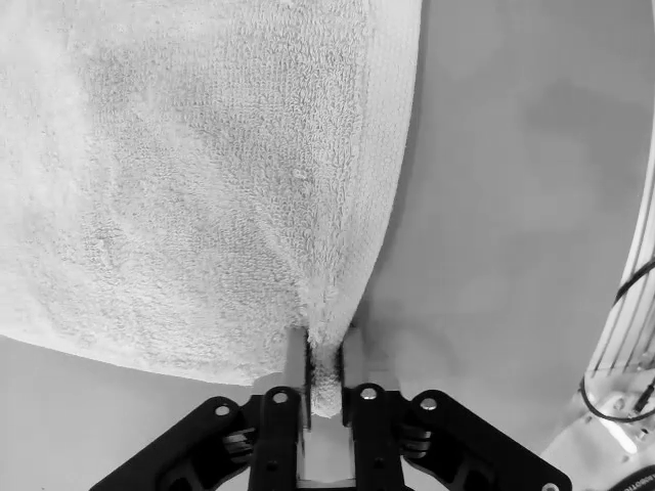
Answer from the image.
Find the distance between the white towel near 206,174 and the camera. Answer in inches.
Roughly 5.0 in.
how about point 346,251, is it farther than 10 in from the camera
No.
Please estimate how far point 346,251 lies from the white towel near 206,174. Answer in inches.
Roughly 2.3 in.
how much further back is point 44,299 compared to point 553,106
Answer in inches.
Roughly 1.0 in.
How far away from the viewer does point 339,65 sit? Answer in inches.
Roughly 4.5 in.
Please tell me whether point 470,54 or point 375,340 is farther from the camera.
Point 375,340.
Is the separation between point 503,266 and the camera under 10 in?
Yes.
